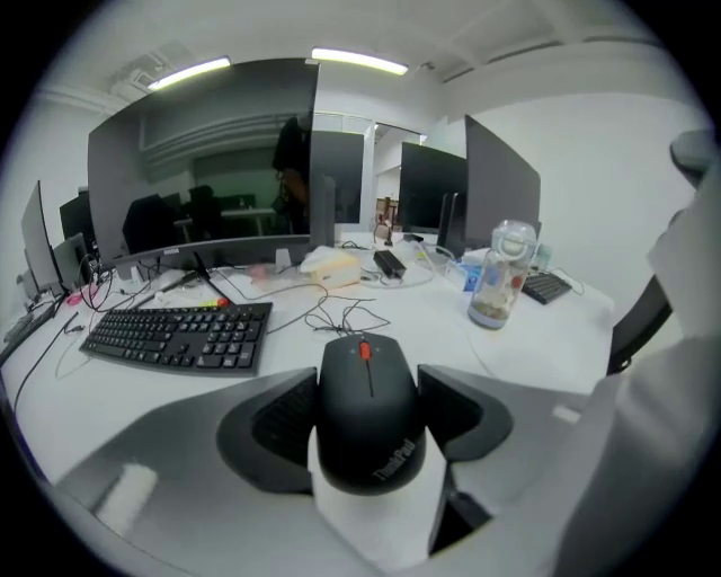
depth at the spot at (477,193)	0.383 m
pixel of the black computer mouse	(371,409)
Distance (the spot at (341,323), the spot at (350,318))	0.021 m
